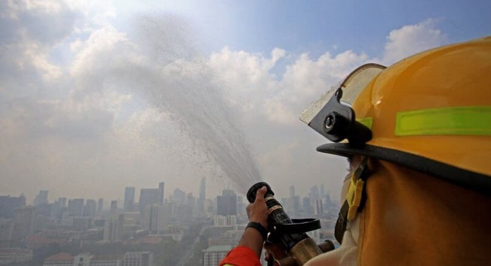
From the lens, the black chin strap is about 0.506 meters away.
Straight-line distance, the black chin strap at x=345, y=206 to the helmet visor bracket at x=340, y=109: 0.157 meters.
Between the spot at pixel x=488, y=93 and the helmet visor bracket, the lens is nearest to the spot at pixel x=488, y=93.
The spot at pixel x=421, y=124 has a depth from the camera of 0.414 meters.
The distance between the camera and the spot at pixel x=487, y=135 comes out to 0.375 meters.
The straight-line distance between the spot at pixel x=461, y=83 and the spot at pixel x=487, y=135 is 0.072 meters.
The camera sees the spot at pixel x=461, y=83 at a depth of 0.402 meters.
